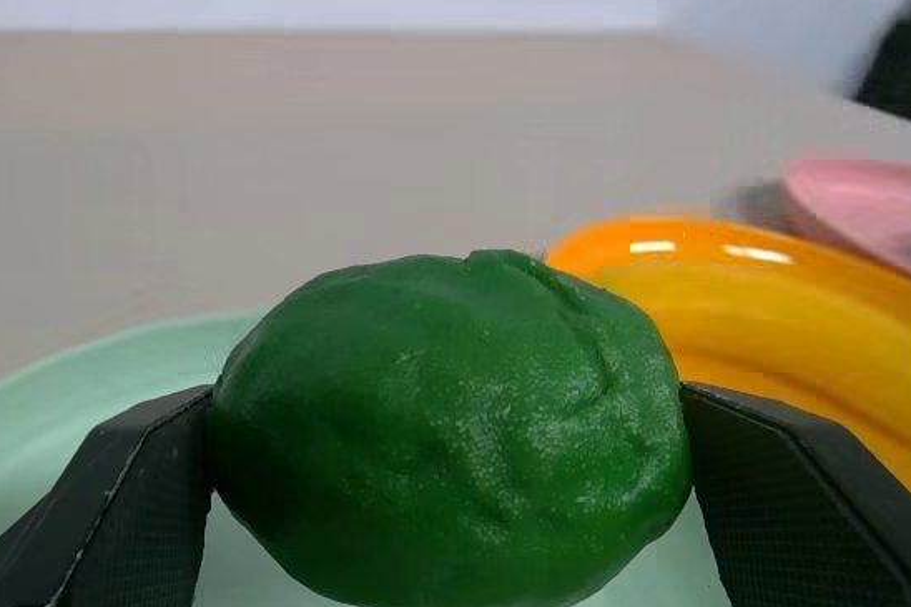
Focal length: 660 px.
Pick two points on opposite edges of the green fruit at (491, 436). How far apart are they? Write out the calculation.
True size ≈ 6.4 cm
Endpoints: (214, 458), (681, 422)
Size in the image = √((681 − 214)² + (458 − 422)²) = 468 px
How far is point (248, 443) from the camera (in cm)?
8.5
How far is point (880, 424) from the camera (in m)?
0.220
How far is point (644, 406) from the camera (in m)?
0.085
